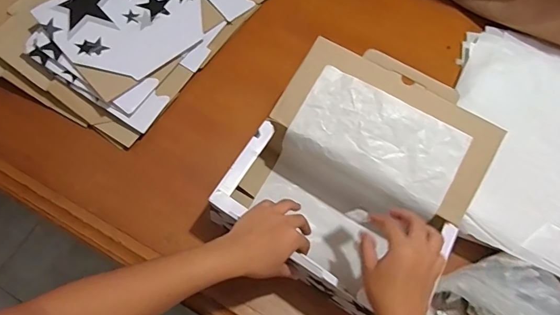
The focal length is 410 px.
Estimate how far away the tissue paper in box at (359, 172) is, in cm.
58.3
